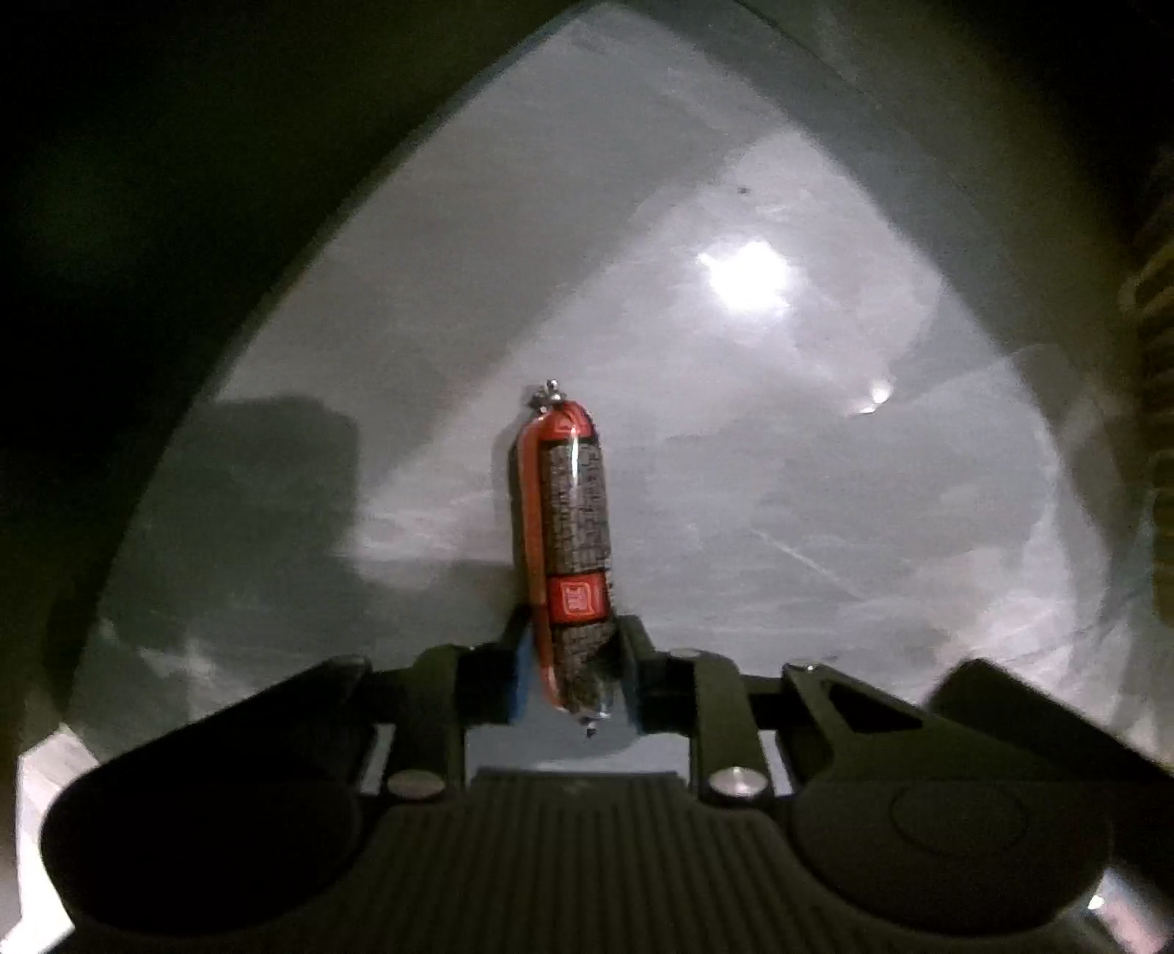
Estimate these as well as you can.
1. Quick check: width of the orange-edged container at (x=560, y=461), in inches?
~0.8 in.
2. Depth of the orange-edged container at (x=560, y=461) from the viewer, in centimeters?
~11.7 cm.
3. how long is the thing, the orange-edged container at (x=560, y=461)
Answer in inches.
~3.2 in.
